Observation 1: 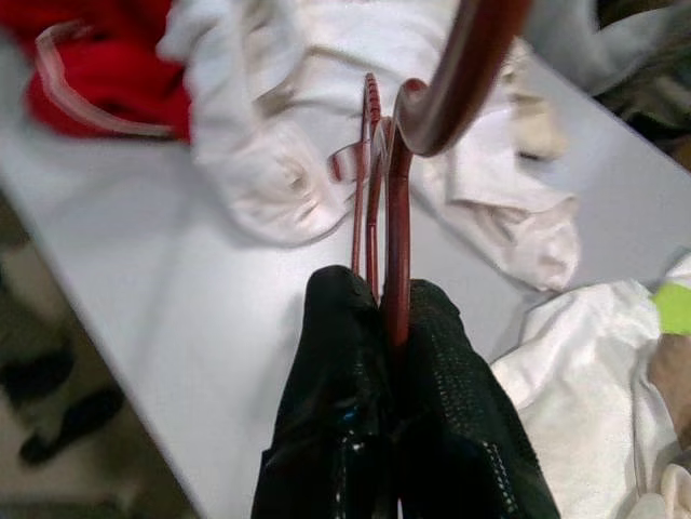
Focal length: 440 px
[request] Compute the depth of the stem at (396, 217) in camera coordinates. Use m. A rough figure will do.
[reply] 0.07 m
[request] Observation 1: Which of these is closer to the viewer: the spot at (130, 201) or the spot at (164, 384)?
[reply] the spot at (164, 384)
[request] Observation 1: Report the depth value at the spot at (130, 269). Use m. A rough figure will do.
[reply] 0.27 m
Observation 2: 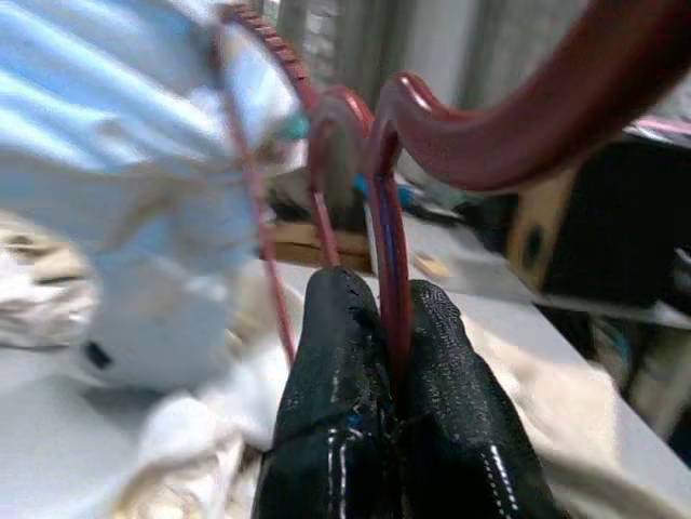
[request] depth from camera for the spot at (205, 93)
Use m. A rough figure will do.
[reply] 0.25 m
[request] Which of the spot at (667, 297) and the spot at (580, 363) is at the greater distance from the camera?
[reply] the spot at (667, 297)
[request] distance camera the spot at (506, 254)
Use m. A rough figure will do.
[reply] 1.00 m
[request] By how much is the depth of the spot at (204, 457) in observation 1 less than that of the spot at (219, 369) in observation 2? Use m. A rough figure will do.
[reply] 0.16 m
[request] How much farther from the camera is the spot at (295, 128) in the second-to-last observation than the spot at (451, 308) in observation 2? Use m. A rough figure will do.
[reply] 0.25 m
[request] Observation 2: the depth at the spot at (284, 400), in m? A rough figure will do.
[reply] 0.06 m
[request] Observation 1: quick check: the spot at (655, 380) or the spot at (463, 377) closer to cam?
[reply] the spot at (463, 377)
